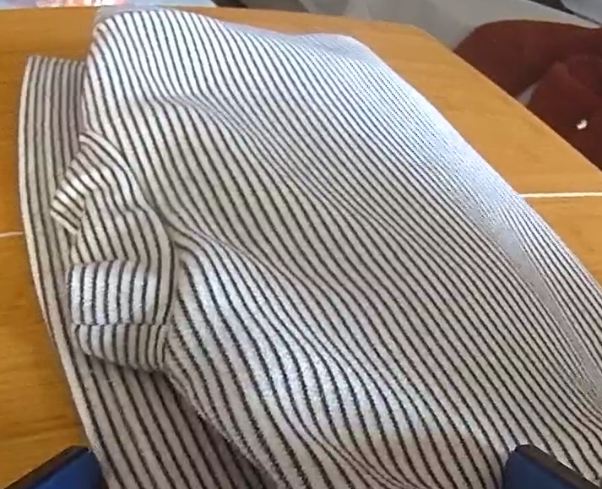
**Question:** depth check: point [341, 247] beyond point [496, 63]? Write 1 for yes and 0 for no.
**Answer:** 0

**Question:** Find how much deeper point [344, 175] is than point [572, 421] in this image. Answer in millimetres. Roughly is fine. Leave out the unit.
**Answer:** 68

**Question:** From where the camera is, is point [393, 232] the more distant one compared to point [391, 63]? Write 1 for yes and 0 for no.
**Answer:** 0

